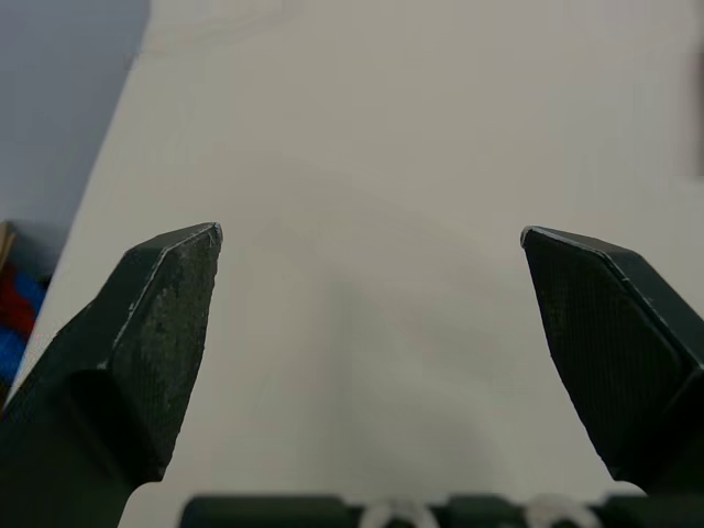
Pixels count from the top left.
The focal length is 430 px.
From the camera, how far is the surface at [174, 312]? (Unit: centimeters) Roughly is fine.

7 cm.

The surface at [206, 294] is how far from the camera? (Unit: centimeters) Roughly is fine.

9 cm.

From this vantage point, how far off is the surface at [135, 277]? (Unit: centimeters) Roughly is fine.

6 cm.

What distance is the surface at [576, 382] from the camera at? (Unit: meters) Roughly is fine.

0.08 m.

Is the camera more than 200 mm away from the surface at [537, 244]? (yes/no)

No.

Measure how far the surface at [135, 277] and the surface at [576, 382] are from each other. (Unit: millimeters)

77 mm.

